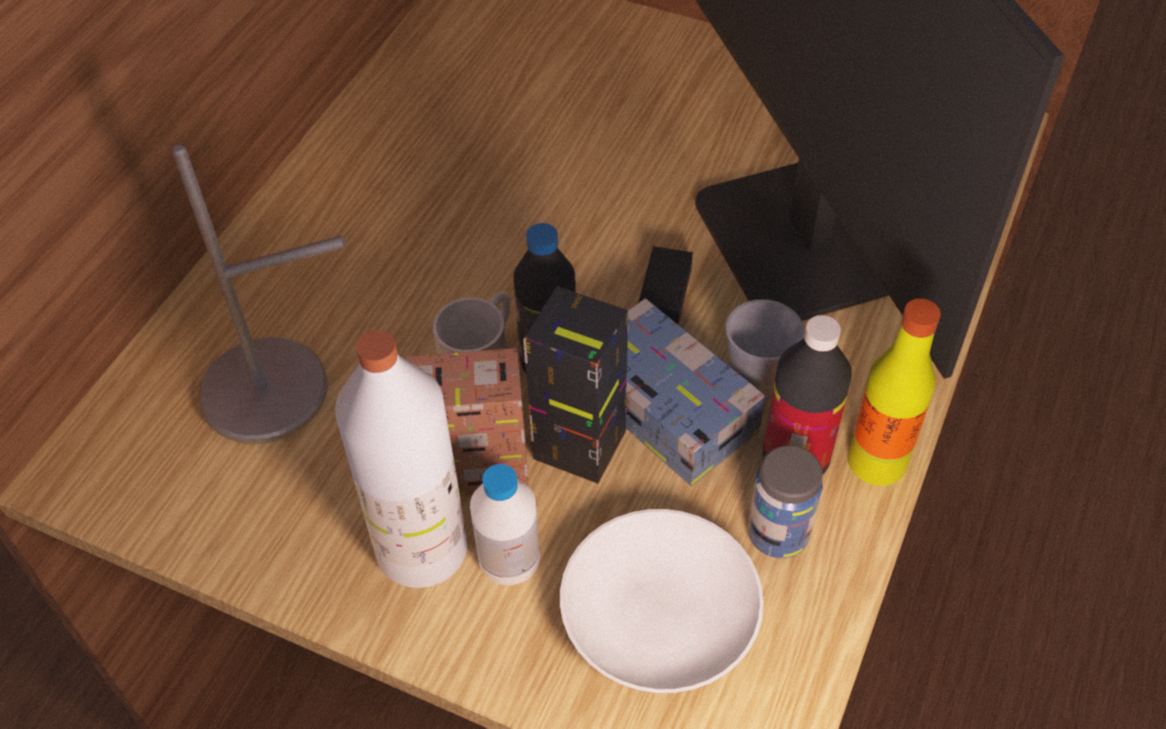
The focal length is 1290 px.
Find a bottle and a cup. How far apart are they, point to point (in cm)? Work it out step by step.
Bottle: pixel (895, 399), depth ≈ 116.1 cm
Cup: pixel (761, 339), depth ≈ 134.6 cm
Difference across the image ≈ 11.2 cm
Depth difference = 134.6 - 116.1 = 18.5 cm
Total distance = sqrt(difference across the image^2 + depth difference^2) = sqrt(11.2^2 + 18.5^2) = 21.6 cm
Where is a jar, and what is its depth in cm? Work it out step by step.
Location: (785, 501)
Opposite edges: (753, 495), (817, 508)
Size in pixels = sqrt((817 - 753)^2 + (508 - 495)^2) = 65 px
Real size ≈ 5.8 cm
Distance = focal length * real size / size in pixels = 1290 * 5.8 / 65 = 115.1 cm
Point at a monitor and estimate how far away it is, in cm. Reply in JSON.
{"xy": [881, 150], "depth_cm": 119.1}
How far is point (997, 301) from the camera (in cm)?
239.8
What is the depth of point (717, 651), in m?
1.152
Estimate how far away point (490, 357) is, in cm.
118.3
